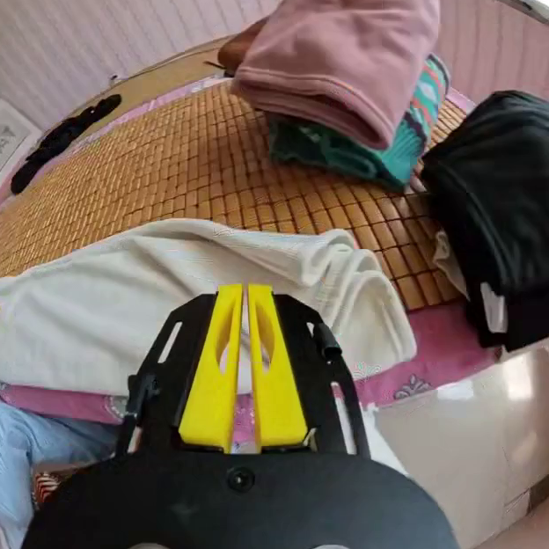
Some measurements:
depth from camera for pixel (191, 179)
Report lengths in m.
The camera is 0.48 m from pixel (191, 179).
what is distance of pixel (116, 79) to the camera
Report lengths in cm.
That's 137 cm.
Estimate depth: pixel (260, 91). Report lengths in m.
Somewhere near 0.34 m.
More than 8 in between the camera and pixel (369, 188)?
yes
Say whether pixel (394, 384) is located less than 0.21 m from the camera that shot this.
no
